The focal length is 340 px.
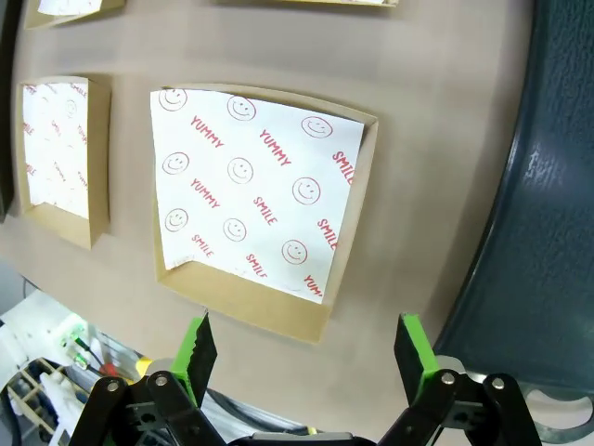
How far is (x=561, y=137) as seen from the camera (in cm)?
14.5

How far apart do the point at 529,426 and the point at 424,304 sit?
0.145 m

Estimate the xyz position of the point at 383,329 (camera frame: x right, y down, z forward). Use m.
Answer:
(0.057, 0.069, 0.223)

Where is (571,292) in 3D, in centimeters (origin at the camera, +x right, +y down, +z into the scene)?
(17.8, 4.0, 16.9)

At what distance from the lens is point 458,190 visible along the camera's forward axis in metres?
0.178

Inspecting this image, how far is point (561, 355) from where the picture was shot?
0.601ft

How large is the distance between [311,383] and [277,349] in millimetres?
42

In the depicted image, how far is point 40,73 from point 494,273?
43.4 centimetres

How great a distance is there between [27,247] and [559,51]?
56.9 cm

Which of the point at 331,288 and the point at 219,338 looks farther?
the point at 219,338

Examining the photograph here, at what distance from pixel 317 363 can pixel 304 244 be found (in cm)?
10.1

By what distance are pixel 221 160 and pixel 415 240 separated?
13.2 cm

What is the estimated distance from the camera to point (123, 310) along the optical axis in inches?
12.04

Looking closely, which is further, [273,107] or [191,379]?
[273,107]

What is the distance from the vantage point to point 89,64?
0.222 metres

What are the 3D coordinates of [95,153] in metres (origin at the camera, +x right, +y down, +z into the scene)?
(-0.163, -0.061, 0.227)

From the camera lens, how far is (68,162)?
0.859 ft

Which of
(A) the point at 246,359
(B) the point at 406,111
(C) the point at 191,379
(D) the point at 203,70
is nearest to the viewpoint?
(C) the point at 191,379

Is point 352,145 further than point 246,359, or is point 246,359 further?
point 246,359

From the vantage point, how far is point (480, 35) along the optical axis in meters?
0.144

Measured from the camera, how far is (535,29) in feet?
0.404

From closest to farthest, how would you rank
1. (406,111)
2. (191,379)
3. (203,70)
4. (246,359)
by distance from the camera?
(191,379) → (406,111) → (203,70) → (246,359)

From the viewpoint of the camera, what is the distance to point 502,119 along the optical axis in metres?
0.156
